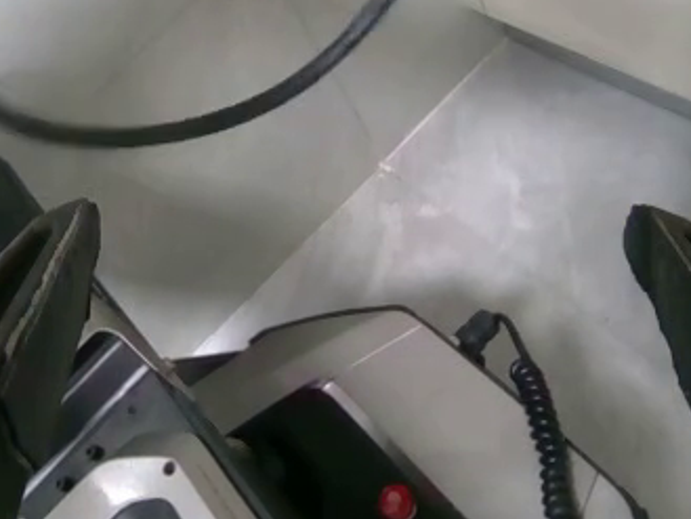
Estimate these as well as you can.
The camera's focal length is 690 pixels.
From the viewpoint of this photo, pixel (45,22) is 59.0 cm away.
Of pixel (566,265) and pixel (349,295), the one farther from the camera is pixel (349,295).
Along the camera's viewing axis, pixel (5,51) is 58.6 cm out.
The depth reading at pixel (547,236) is 85.2 cm.
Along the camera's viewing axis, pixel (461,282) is 88.2 cm out.
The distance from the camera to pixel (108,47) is 63.5 cm.
